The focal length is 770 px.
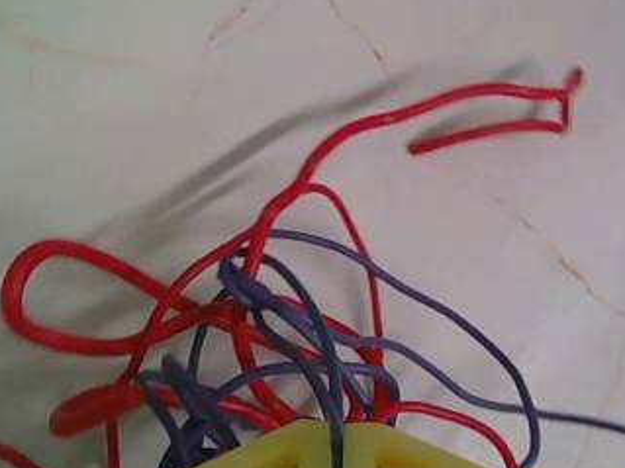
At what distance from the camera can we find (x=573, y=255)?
203 mm

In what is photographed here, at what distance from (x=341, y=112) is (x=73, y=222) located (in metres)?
0.068

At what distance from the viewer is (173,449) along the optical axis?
0.134 metres

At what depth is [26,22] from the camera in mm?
150

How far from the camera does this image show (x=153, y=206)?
0.152 metres

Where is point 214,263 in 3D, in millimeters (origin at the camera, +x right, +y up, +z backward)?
(-19, -6, -154)

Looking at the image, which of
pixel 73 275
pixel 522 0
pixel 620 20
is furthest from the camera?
pixel 620 20

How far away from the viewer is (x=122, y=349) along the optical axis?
141 mm

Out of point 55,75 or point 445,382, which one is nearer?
point 55,75

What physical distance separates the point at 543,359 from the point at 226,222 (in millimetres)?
86

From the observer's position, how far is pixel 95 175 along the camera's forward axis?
0.148 meters

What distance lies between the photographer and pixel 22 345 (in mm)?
135

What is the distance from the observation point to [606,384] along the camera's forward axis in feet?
0.642

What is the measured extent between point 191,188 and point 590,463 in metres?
0.115

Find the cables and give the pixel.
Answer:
(269, 306)

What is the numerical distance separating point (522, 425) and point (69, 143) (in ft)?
0.386

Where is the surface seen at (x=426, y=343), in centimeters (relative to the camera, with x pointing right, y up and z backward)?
(2.5, -2.4, -17.4)

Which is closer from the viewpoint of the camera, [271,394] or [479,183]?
[271,394]
